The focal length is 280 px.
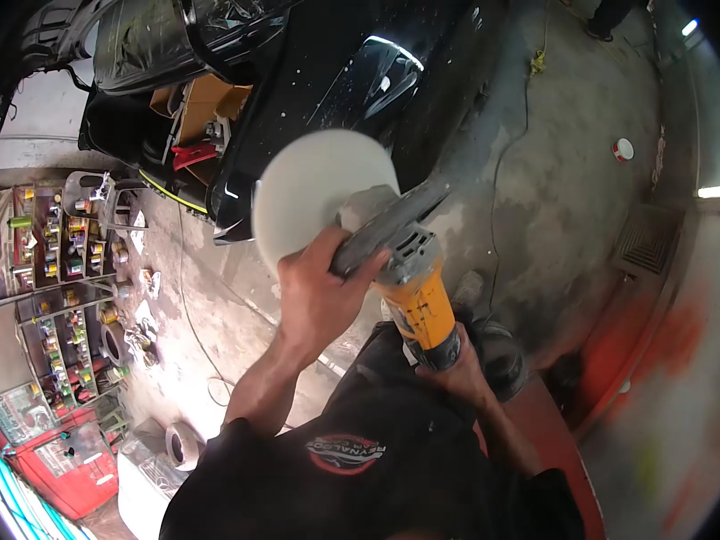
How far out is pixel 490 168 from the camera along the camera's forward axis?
3.877 feet

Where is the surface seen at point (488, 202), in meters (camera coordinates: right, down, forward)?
(0.603, -0.325, 1.186)

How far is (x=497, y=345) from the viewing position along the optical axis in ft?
3.34

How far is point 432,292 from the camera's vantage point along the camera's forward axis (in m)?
0.34

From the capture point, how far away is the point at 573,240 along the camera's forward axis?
1089mm

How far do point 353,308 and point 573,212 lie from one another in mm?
1386

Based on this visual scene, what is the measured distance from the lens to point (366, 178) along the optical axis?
0.38m

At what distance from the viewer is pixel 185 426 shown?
2.56 meters

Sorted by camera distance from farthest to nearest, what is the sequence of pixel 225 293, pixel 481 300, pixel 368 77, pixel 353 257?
pixel 225 293 → pixel 481 300 → pixel 368 77 → pixel 353 257

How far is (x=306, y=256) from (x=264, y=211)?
151mm

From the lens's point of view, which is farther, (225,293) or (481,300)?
(225,293)

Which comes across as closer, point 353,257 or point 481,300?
point 353,257

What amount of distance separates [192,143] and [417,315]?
1081mm

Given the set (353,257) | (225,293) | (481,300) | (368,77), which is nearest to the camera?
(353,257)

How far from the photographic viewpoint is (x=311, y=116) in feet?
1.10

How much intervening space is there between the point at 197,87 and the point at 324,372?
1.62 meters

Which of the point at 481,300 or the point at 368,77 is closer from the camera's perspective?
the point at 368,77

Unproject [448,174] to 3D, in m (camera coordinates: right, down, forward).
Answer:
(0.437, -0.478, 1.276)

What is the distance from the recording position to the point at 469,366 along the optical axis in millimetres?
401

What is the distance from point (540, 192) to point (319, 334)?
1335mm

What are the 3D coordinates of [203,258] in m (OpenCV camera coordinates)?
(-1.113, -0.092, 1.753)

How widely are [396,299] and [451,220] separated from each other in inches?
41.21

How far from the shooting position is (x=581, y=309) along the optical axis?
3.744ft
